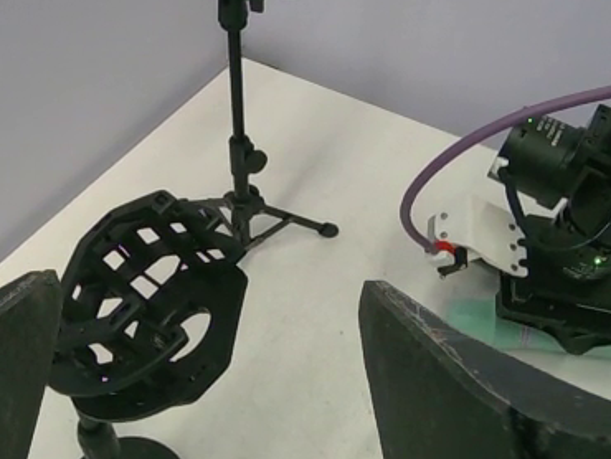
How far back from the lens is the point at (433, 344)? A rough figure will do. 10 cm
Less than 24 cm from the camera: is that where the point at (570, 331) is? (yes/no) no
From the camera's point of view, how much farther is the point at (7, 141) than the point at (486, 203)? A rough figure will do. 9 cm
